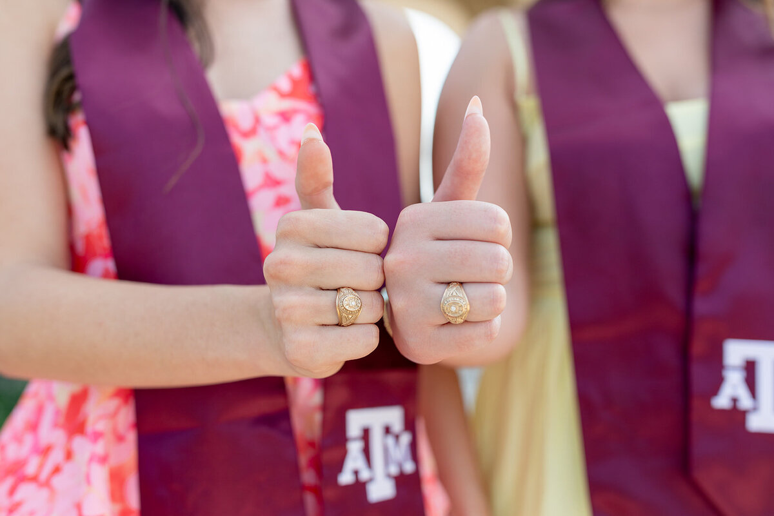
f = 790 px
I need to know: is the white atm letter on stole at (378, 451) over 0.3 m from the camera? Yes.
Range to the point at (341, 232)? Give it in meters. 0.445 m.
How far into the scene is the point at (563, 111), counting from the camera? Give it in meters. 0.637 m.
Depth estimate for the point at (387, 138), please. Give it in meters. 0.613 m.
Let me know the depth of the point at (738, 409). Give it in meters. 0.601 m.
